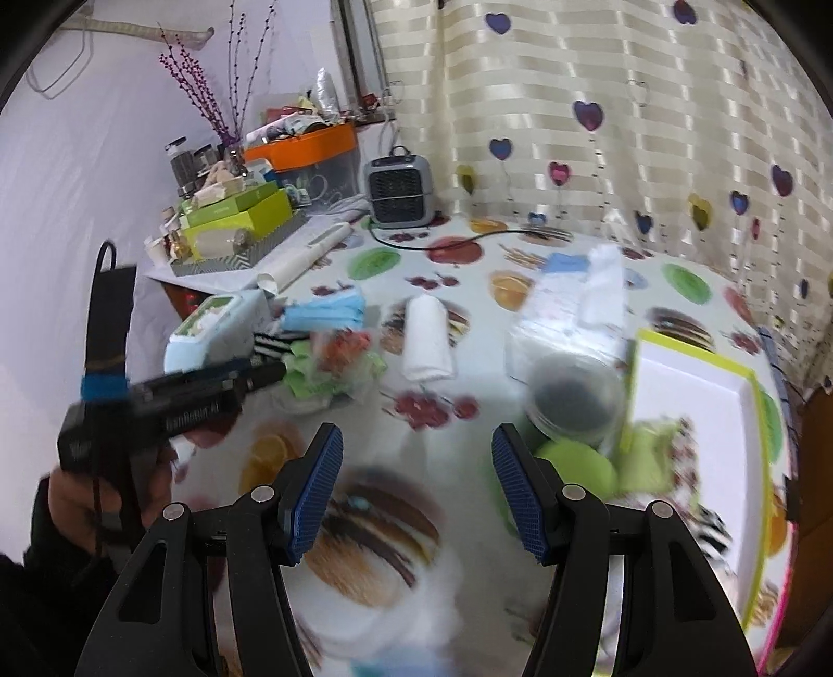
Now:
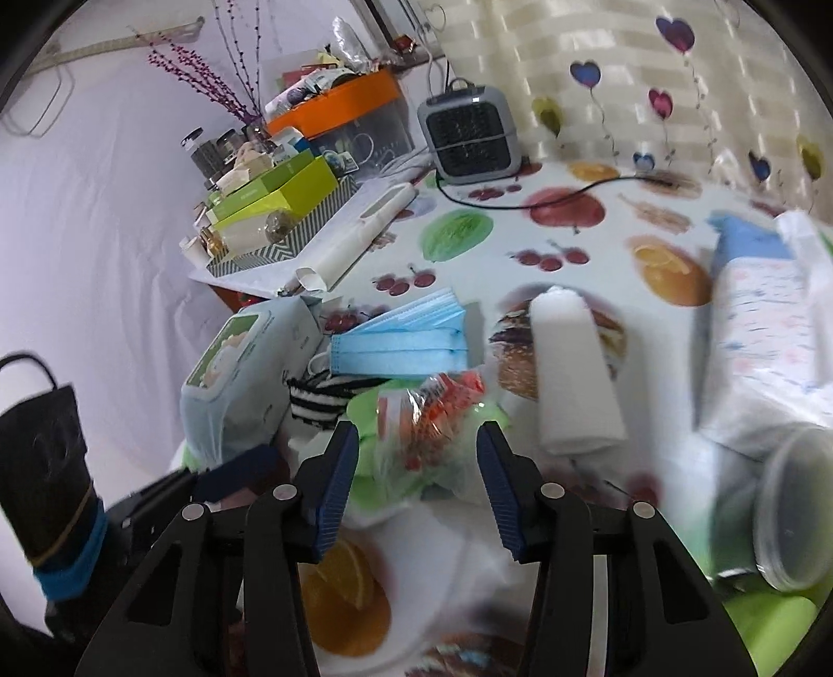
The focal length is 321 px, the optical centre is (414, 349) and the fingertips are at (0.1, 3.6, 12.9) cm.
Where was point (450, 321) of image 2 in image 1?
[356, 304]
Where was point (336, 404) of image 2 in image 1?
[284, 347]
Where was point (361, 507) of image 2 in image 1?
[295, 395]
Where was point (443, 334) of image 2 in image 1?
[351, 311]
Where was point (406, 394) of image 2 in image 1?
[326, 330]
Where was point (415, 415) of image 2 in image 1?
[330, 342]
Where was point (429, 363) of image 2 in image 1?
[341, 324]
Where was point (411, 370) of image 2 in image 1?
[330, 327]
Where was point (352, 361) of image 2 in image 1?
[296, 323]
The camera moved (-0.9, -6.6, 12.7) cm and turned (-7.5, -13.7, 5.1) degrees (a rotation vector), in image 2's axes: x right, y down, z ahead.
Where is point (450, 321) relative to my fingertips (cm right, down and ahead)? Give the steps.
Same point in image 1: (356, 304)
Lens distortion: small
Corrected for the turn = (356, 304) rotated by (7.5, 13.7, -5.1) degrees = (427, 263)
Parallax in y = 263 - 321 = -58 px
Pixels from centre = 263 - 349 = -86 px
Depth = (focal length * move down - pixels from centre * move ahead) / parallax = (321 * (-6.6) - (-86) * 12.7) / (-58) = (-2118.6 - (-1092.2)) / (-58) = -1026.4 / (-58) = 17.7 cm
Right of the camera = (x - centre x) * depth / focal length = (450 - 414) * 17.7 / 321 = 2.0 cm
Down from the camera = (y - centre y) * depth / focal length = (321 - 349) * 17.7 / 321 = -1.5 cm
Offset = (right, down, depth) - fingertips = (2.0, -1.5, 17.7) - (0.1, 3.6, 12.9) = (1.9, -5.1, 4.8) cm
Between the fingers? no
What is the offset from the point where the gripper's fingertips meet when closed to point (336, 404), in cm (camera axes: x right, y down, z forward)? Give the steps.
Same point in image 1: (284, 347)
Lens distortion: small
Corrected for the turn = (284, 347) rotated by (7.5, 13.7, -5.1) degrees = (365, 314)
Parallax in y = 314 - 404 = -90 px
Pixels from centre = 314 - 349 = -35 px
Depth = (focal length * move down - pixels from centre * move ahead) / parallax = (321 * (-6.6) - (-35) * 12.7) / (-90) = (-2118.6 - (-444.5)) / (-90) = -1674.1 / (-90) = 18.6 cm
Right of the camera ≈ -4.7 cm
Down from the camera ≈ 3.3 cm
Offset = (right, down, depth) - fingertips = (-4.7, 3.3, 18.6) - (0.1, 3.6, 12.9) = (-4.8, -0.3, 5.7) cm
Between the fingers? no
